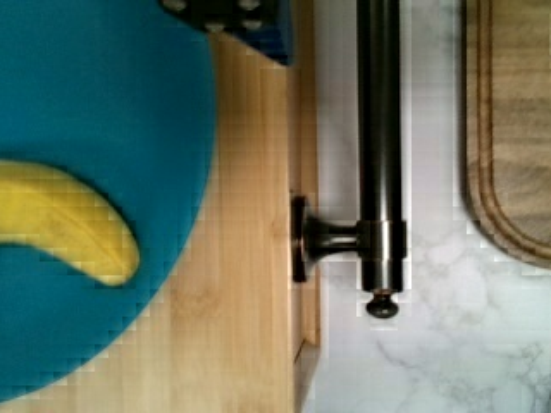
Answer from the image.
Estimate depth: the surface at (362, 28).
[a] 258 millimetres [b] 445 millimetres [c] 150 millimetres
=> a
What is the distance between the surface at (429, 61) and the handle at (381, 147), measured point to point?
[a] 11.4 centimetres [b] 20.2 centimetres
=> a
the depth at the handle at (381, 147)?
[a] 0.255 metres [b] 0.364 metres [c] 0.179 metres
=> a
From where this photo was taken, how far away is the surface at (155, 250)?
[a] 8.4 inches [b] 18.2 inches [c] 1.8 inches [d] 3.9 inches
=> a
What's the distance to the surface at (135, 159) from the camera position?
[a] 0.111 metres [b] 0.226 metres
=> b
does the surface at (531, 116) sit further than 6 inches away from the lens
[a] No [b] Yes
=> b
